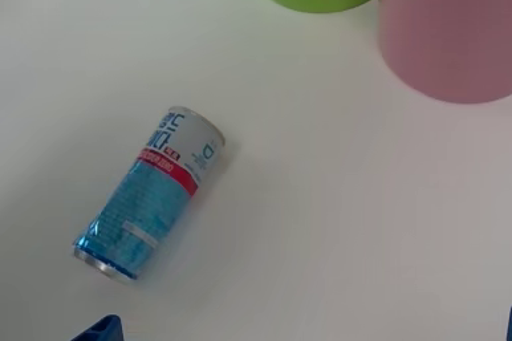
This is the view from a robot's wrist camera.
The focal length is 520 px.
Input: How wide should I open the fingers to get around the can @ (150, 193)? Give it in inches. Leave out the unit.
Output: 2.0
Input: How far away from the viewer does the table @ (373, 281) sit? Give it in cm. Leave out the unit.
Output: 37.7
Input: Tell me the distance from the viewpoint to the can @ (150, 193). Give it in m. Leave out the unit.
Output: 0.370
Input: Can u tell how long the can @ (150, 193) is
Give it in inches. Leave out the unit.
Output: 5.2
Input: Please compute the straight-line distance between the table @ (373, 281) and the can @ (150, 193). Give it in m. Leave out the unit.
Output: 0.171
